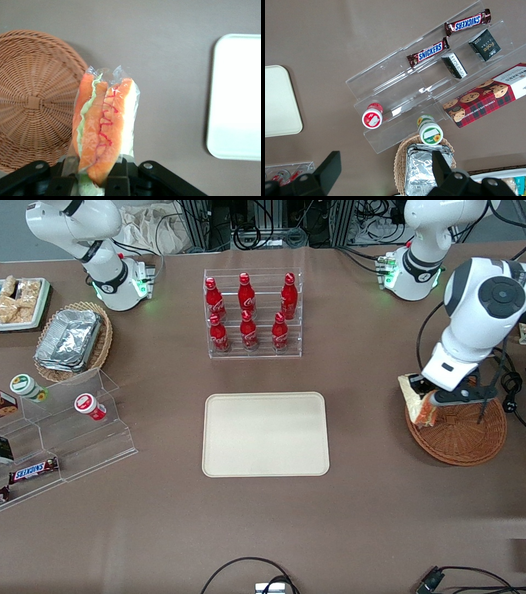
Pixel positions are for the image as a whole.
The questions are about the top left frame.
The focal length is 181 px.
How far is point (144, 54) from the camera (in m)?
0.39
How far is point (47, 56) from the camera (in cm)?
38.0
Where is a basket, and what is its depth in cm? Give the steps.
Pixel: (19, 100)
Edges: (1, 170), (33, 31)
Size in pixels = √((33 - 1)² + (170 - 31)²) = 143 px
Actual size ≈ 28.8 cm
Distance = focal length × actual size / size in pixels = 181 × 28.8 / 143 = 36.5 cm
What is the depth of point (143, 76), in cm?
39.2
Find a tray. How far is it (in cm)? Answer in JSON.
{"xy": [235, 96], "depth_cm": 38.4}
